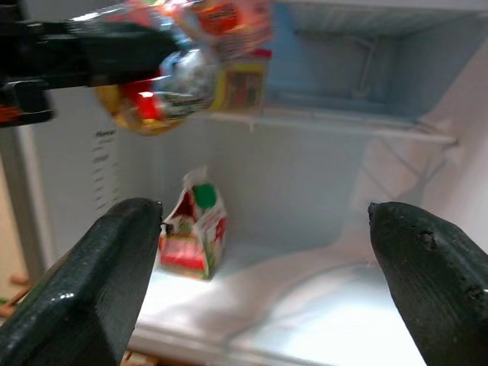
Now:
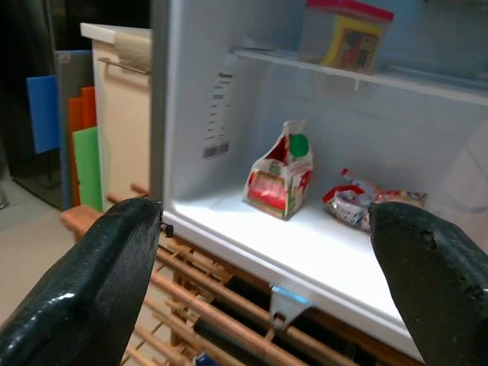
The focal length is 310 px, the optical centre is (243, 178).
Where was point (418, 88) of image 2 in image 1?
[311, 125]
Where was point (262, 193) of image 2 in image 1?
[176, 256]
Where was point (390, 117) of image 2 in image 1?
[289, 147]
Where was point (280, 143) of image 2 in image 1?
[185, 198]
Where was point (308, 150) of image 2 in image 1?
[217, 198]
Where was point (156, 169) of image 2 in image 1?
[35, 263]
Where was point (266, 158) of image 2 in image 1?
[173, 217]
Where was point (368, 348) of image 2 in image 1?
out of view
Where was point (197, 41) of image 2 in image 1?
[58, 103]
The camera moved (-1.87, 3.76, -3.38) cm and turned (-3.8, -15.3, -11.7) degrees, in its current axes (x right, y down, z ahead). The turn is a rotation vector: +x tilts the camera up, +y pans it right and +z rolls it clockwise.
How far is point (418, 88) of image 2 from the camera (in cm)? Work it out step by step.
Same point in image 1: (311, 125)
Lens distortion: small
Without the rotation = (311, 125) rotated by (3.8, 15.3, 11.7) degrees = (420, 123)
Parallax in y = 123 - 88 = 35 px
Pixels from centre = 123 - 178 = -55 px
Depth = (focal length * move down - pixels from centre * move ahead) / parallax = (310 * 3.76 - (-55) * (-3.38)) / 35 = (1165.6 - 185.9) / 35 = 979.7 / 35 = 28.0 cm
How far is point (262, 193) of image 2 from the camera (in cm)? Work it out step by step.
Same point in image 1: (176, 256)
Lens distortion: small
Without the rotation = (176, 256) rotated by (3.8, 15.3, 11.7) degrees = (248, 226)
Parallax in y = 226 - 193 = 33 px
Pixels from centre = 226 - 178 = 48 px
Depth = (focal length * move down - pixels from centre * move ahead) / parallax = (310 * 3.76 - 48 * (-3.38)) / 33 = (1165.6 - (-162.24)) / 33 = 1327.84 / 33 = 40.2 cm
